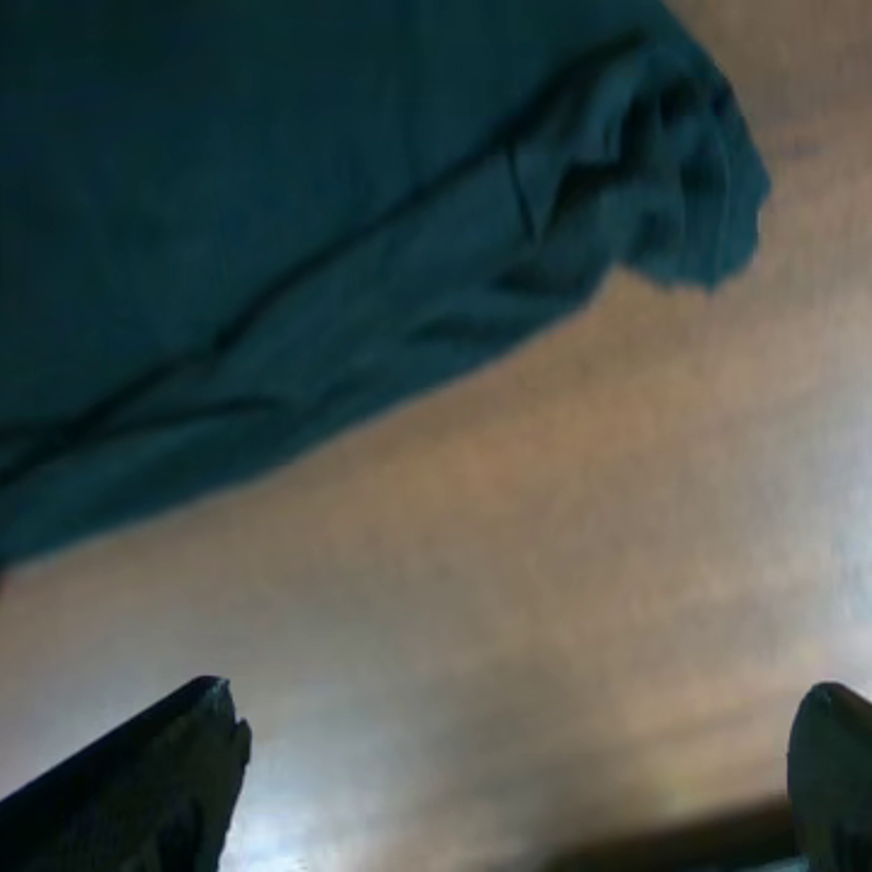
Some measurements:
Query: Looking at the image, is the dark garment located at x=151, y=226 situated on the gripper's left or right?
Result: left
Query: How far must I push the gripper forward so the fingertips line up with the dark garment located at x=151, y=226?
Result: about 33.2cm
